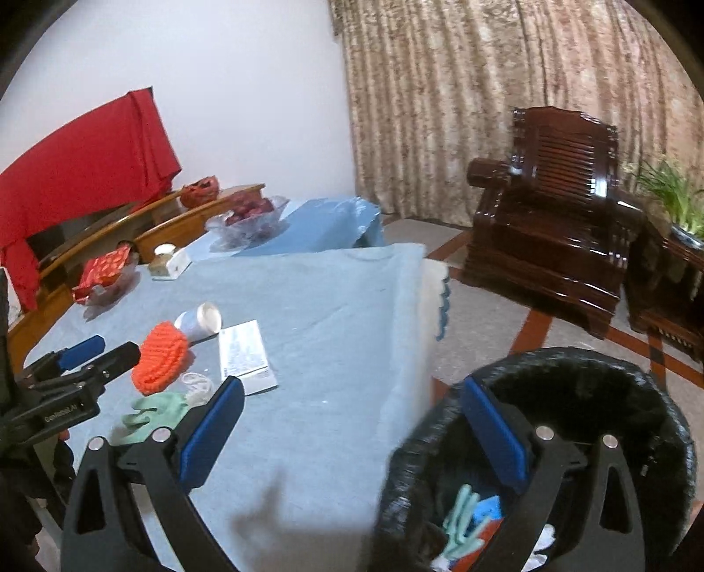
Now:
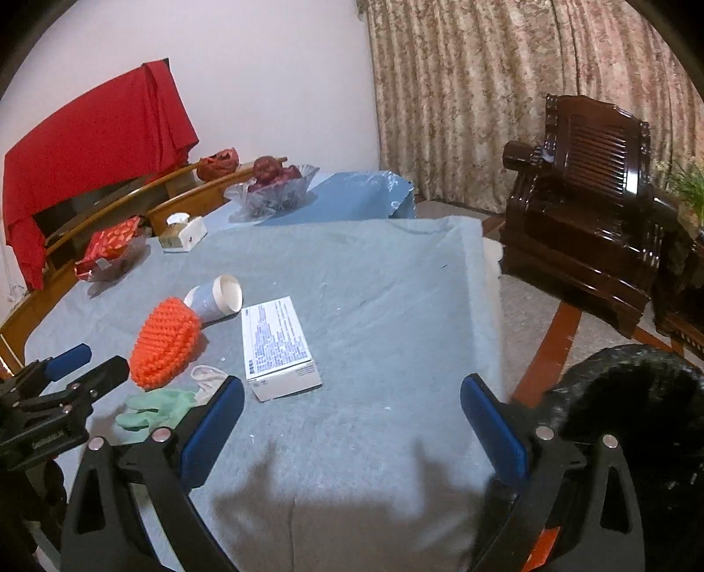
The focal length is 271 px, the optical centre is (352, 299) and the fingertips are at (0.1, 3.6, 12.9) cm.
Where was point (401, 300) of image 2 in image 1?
[345, 319]
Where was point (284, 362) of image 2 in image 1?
[248, 368]
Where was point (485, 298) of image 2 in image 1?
[410, 315]
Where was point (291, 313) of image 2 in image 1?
[256, 332]
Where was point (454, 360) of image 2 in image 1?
[378, 365]
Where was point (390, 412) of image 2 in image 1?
[326, 404]
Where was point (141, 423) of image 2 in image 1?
[143, 419]
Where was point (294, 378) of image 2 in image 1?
[255, 380]
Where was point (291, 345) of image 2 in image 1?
[254, 356]
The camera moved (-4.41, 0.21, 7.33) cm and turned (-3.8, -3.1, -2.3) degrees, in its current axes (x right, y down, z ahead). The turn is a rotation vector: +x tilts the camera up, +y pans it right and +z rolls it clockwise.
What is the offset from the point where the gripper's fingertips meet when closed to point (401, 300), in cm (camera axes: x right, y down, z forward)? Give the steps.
In image 1: (345, 319)
Lens distortion: small
With the camera's turn undone = (345, 319) rotated by (3.8, 3.1, 2.3) degrees = (359, 301)
Parallax in x = 359 − 401 = -42 px
Pixels from centre = 359 − 352 = 7 px
Depth = (focal length × move right − pixels from centre × move ahead) ÷ parallax = (271 × (-4.41) − 7 × 7.33) ÷ (-42) = (-1195.11 − 51.31) ÷ (-42) = -1246.42 ÷ (-42) = 29.7 cm
Right of the camera = (x − centre x) × depth ÷ focal length = (401 − 352) × 29.7 ÷ 271 = 5.4 cm
Down from the camera = (y − centre y) × depth ÷ focal length = (300 − 299) × 29.7 ÷ 271 = 0.1 cm
From the fingertips = (right, down, depth) − fingertips = (5.4, 0.1, 29.7) − (0.1, 3.6, 12.9) = (5.3, -3.5, 16.8) cm
If I closed now, would that point be between the fingertips? no
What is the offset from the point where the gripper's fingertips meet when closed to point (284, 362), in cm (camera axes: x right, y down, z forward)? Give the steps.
In image 1: (248, 368)
Lens distortion: too large to triangulate
Depth by eye ≈ 20.0 cm
Right of the camera ≈ -5.2 cm
Down from the camera ≈ 4.8 cm
From the fingertips = (right, down, depth) − fingertips = (-5.2, 4.8, 20.0) − (0.1, 3.6, 12.9) = (-5.3, 1.2, 7.1) cm
If I closed now, would that point be between the fingertips? no
